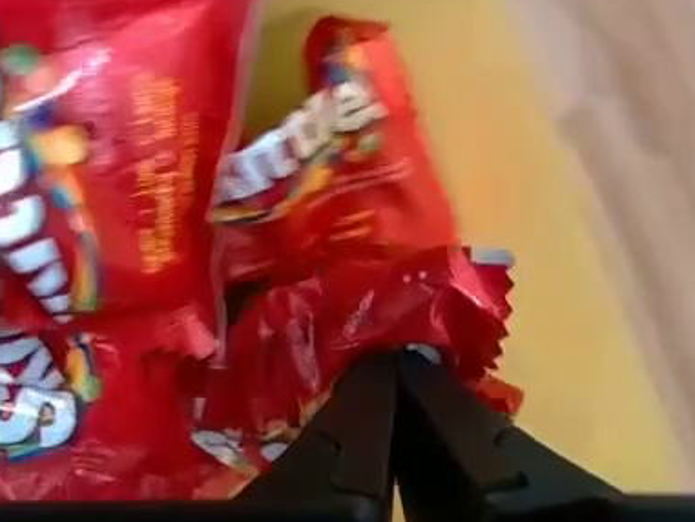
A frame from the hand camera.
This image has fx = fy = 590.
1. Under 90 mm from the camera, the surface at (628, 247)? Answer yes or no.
no
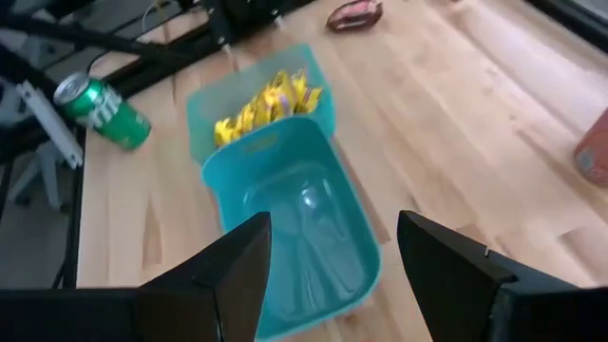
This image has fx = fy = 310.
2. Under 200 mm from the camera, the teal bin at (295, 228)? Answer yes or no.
no
